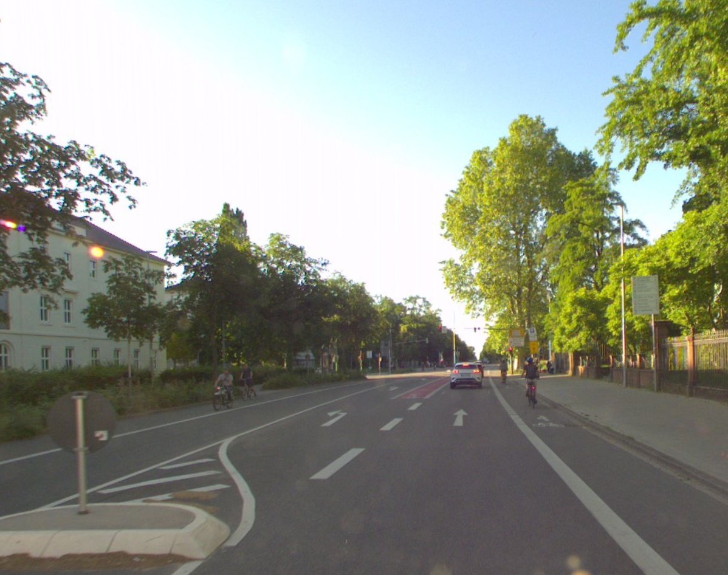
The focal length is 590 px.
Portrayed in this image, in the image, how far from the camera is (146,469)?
917 centimetres

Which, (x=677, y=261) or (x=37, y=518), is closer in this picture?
(x=37, y=518)

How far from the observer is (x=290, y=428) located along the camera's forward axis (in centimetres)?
1435

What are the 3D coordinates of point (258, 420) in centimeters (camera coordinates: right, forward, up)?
(-296, 1734, -383)

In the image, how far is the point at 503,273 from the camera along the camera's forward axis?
60.7 meters

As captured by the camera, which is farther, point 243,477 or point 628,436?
point 628,436

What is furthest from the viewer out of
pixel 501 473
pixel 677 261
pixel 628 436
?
pixel 677 261

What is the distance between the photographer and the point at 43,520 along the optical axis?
5.45 m

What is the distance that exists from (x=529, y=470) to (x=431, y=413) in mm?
9849

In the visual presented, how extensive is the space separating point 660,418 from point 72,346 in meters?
51.4

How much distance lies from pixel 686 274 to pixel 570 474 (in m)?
22.3

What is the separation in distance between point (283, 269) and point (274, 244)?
6.40 feet

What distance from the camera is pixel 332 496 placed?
22.3 ft

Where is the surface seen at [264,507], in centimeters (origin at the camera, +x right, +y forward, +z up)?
(-105, 638, -236)

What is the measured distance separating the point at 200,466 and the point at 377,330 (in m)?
58.8

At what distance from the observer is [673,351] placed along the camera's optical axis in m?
21.0

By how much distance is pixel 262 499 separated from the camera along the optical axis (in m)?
6.74

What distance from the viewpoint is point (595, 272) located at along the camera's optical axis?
4758 centimetres

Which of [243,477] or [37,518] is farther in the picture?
[243,477]

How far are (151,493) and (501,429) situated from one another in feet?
27.5

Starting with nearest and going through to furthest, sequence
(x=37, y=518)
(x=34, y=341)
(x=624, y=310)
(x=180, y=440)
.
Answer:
(x=37, y=518) → (x=180, y=440) → (x=624, y=310) → (x=34, y=341)

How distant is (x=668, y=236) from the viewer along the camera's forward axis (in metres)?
25.8

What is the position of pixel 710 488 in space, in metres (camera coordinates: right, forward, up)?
(4.22, 6.45, -2.39)
